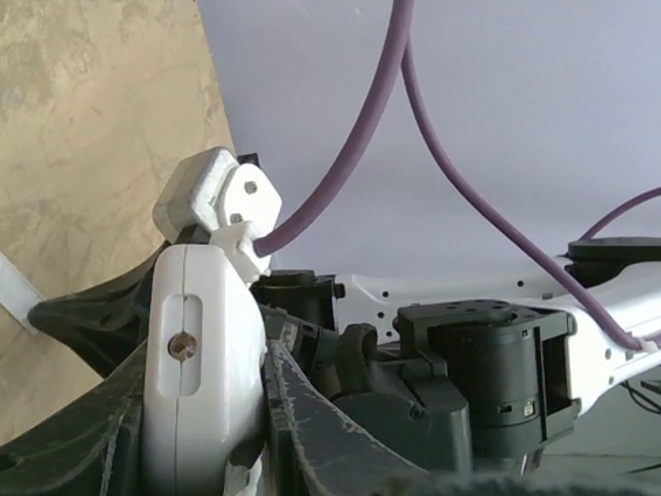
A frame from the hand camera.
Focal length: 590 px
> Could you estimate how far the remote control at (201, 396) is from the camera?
9.6 cm
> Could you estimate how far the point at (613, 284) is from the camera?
42.1 cm
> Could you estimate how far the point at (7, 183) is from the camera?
32.4 cm
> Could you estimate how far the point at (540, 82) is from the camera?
73.2 cm
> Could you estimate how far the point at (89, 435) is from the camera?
8.1 cm
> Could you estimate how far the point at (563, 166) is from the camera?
78.6 cm
